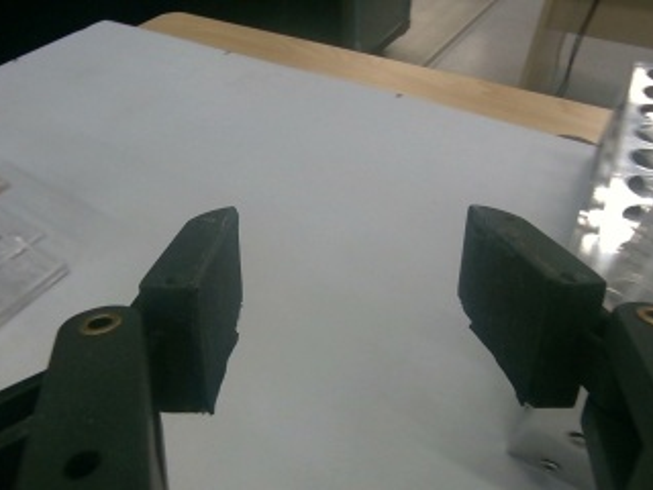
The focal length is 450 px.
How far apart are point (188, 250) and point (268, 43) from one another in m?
0.510

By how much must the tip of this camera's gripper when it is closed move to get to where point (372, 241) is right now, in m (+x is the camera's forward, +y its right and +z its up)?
(0.167, 0.022, 0.008)

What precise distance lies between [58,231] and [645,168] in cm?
34.1

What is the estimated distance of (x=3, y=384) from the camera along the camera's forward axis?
0.220 metres

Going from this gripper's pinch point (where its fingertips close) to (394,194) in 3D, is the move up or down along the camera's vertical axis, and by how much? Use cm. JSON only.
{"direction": "up", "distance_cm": 4.1}

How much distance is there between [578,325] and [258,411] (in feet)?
0.541

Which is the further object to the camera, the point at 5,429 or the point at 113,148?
the point at 113,148

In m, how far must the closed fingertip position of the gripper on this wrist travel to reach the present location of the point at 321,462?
0.118

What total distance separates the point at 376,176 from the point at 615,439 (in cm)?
26.8

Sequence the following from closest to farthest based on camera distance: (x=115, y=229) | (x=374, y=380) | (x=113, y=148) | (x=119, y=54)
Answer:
(x=374, y=380), (x=115, y=229), (x=113, y=148), (x=119, y=54)

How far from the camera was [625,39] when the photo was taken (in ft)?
3.963

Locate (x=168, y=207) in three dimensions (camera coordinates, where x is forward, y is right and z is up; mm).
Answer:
(307, -110, 26)

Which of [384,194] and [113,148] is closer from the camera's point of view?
[384,194]

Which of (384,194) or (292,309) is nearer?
(292,309)

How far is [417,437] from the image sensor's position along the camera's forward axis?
0.647 feet

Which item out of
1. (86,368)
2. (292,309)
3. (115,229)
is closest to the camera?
(86,368)

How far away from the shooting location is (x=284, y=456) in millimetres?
194

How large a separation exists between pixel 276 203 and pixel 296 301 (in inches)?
3.34

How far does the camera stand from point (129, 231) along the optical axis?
0.292m

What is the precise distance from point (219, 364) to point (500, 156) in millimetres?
308

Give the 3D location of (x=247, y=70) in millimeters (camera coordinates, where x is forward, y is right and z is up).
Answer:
(443, -79, 175)

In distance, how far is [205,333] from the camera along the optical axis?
0.077 metres

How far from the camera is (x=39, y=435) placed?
0.050 m

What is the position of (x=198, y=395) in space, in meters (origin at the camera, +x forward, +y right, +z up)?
(0.078, -0.022, -0.026)

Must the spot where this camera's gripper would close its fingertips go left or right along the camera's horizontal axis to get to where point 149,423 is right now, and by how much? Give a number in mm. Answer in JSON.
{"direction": "left", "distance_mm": 28}

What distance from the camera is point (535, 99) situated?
429 mm

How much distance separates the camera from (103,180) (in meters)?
0.329
